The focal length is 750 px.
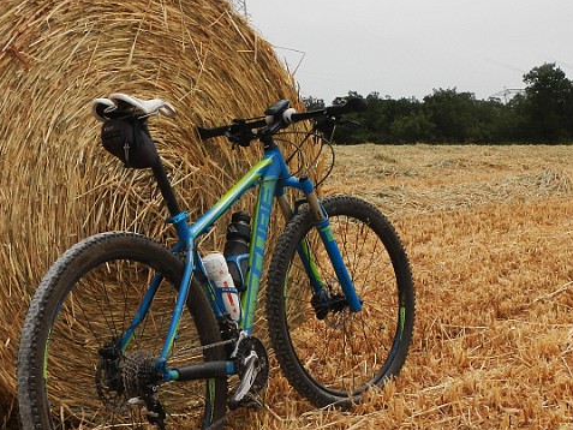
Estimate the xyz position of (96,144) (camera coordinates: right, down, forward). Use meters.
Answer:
(-0.88, -0.33, 3.46)

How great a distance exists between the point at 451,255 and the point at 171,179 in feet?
11.8

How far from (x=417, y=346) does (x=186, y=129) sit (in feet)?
5.83

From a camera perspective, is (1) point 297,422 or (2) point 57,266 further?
(1) point 297,422

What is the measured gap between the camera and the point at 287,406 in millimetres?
3395

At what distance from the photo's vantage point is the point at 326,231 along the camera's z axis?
3572 mm

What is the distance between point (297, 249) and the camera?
3614 mm

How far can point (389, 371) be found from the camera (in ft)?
12.2

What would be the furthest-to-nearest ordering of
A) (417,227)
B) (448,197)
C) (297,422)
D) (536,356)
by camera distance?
(448,197) → (417,227) → (536,356) → (297,422)

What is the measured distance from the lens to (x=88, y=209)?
343 cm

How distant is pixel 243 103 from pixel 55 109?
113 centimetres

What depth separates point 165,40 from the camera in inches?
147

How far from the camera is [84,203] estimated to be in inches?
135

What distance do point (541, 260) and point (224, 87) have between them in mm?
3447

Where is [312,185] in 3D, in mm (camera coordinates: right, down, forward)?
(132, -148, 3771)

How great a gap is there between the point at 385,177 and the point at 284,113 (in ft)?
36.6

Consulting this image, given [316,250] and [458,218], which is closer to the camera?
[316,250]

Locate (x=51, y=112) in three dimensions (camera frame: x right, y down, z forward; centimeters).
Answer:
(-105, -46, 331)

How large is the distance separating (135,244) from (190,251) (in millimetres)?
233

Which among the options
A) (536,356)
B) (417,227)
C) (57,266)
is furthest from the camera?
(417,227)

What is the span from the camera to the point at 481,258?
6366 millimetres

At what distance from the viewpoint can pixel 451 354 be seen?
4001mm

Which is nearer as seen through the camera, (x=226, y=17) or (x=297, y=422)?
(x=297, y=422)
